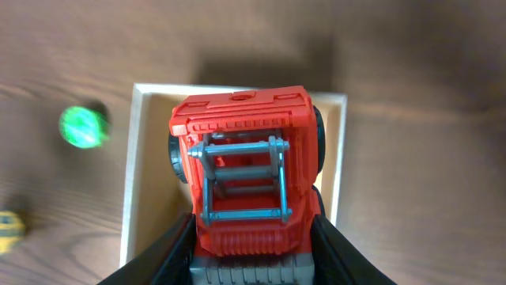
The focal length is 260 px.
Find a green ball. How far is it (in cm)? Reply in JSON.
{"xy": [83, 123], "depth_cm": 32.9}
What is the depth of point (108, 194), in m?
0.354
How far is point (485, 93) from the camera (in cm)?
27.0
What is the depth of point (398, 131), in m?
0.286
